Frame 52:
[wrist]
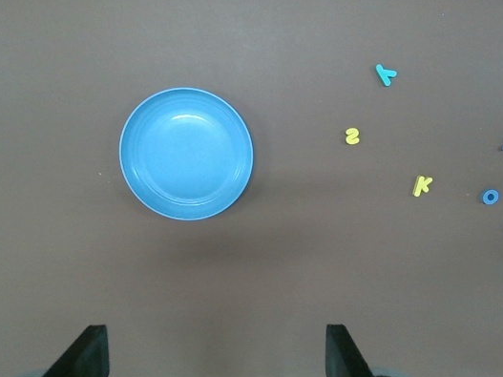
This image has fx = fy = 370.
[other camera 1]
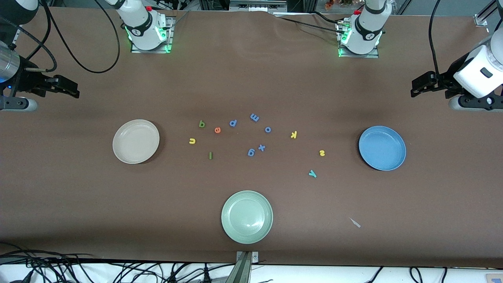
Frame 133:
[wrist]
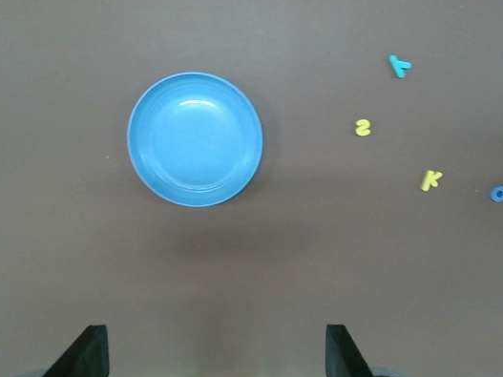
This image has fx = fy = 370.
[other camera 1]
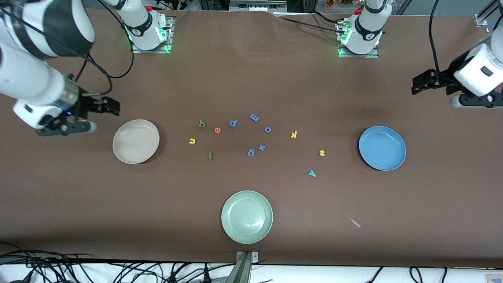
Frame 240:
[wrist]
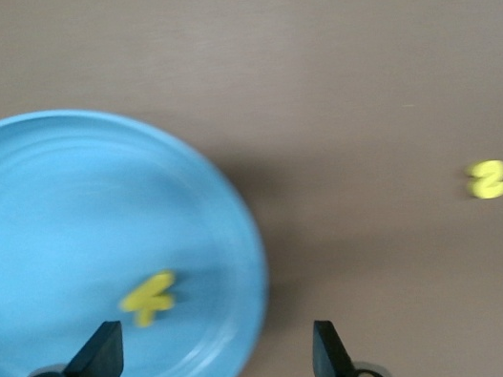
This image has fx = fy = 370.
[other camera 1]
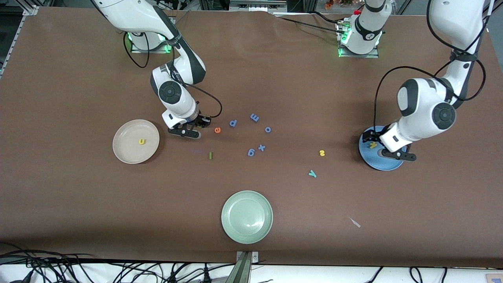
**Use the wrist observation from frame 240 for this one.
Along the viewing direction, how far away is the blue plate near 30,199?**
20.0 cm

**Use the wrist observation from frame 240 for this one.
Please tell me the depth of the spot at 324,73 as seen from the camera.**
21.8 cm

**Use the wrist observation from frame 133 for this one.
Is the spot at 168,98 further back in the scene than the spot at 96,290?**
nope

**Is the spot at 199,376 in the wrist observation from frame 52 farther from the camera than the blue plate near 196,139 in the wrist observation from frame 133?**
yep

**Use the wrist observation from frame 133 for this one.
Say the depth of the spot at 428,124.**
56.9 cm

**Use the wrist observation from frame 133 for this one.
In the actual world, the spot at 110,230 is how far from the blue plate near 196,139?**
20.8 cm

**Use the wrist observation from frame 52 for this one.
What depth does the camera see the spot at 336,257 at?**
61.6 cm

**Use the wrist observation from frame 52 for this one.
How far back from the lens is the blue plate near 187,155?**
56.2 cm

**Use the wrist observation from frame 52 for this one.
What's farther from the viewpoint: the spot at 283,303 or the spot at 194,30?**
the spot at 283,303

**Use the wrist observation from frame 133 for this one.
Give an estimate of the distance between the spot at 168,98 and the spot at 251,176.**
16.7 cm

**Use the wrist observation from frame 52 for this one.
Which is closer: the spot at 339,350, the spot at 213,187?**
the spot at 339,350

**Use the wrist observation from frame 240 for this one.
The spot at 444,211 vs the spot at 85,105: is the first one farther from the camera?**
yep

